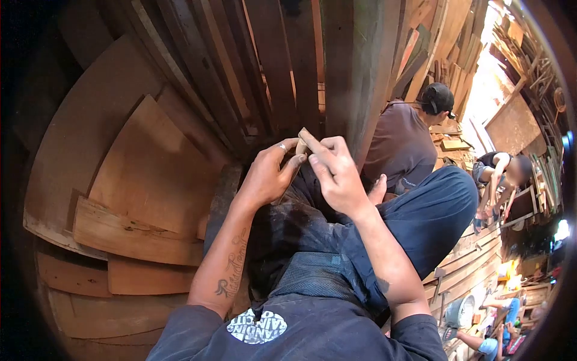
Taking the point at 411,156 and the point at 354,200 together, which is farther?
the point at 411,156

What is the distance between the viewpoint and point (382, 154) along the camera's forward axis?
2.682 feet

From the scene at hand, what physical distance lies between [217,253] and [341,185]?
0.233m

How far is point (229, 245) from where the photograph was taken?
27.6 cm

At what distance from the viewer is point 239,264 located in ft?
0.957

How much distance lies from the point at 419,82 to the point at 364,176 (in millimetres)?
1300

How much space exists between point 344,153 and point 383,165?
619 mm

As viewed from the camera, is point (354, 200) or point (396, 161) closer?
point (354, 200)

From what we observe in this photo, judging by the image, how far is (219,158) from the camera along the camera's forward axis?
82.2cm

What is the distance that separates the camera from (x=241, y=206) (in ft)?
0.938

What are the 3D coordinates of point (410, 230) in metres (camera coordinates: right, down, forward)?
(0.227, 0.099, 0.293)

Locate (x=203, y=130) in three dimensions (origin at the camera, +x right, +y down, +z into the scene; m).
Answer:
(-0.372, -0.202, 0.694)

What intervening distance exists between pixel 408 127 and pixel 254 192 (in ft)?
2.610

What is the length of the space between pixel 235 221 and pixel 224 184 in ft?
0.509

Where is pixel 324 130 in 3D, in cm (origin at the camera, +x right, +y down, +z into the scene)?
(19.1, -29.0, 106.5)

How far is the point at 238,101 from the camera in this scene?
0.866 m

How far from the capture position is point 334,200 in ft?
0.989

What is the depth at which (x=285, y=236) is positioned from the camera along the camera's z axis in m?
0.463

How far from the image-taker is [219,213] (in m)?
0.367

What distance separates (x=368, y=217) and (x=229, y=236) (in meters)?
0.231

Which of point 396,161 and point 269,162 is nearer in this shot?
point 269,162
